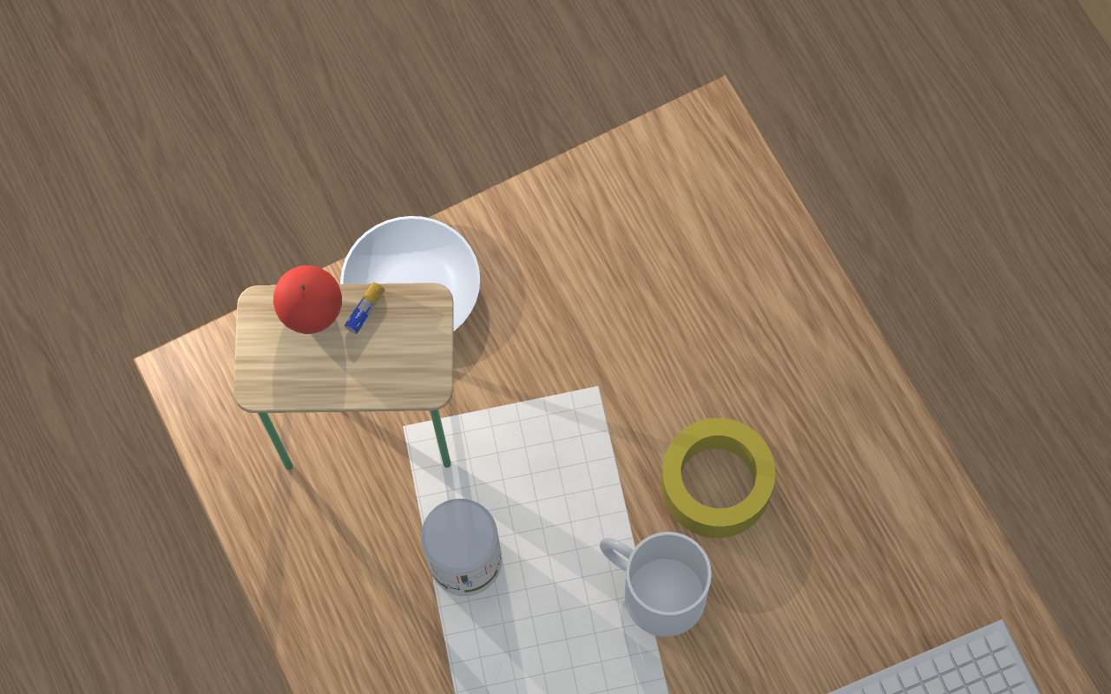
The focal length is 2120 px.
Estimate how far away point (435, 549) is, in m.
2.040
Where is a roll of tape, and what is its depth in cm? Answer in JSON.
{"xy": [734, 443], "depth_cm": 215.0}
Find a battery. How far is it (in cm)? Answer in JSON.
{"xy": [364, 308], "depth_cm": 197.8}
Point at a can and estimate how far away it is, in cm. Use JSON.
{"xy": [462, 546], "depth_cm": 204.0}
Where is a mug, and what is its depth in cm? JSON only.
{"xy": [663, 581], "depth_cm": 213.3}
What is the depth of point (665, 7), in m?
3.402
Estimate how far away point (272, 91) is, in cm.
336.6
